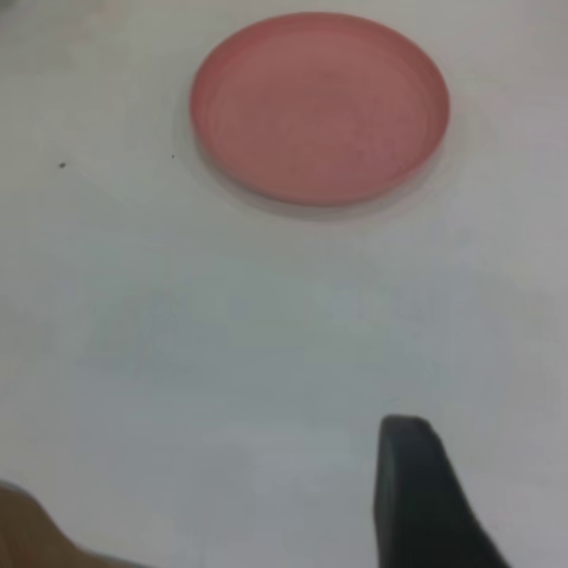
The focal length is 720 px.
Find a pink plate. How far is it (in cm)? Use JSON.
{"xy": [318, 108], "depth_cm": 58.3}
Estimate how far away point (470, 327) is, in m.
0.478
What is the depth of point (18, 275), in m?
0.518
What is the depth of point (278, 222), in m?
0.531
